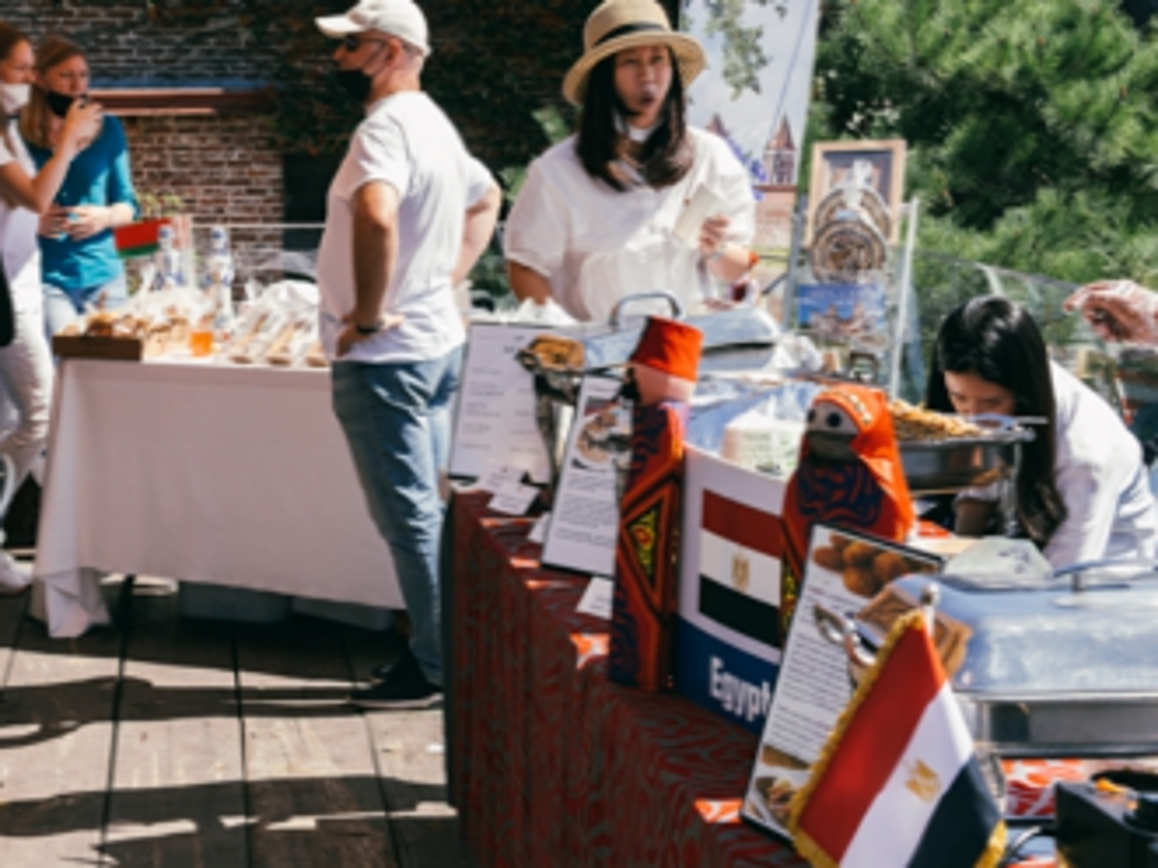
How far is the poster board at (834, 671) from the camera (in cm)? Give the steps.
Endpoints: (863, 535), (785, 836)
True size ≈ 29.2 cm
Apparent size = sqrt((863 - 785)^2 + (836 - 535)^2) = 311 px
Focal length ≈ 2020 px
Depth = focal length * true size / apparent size = 2020 * 29.2 / 311 = 189.7 cm
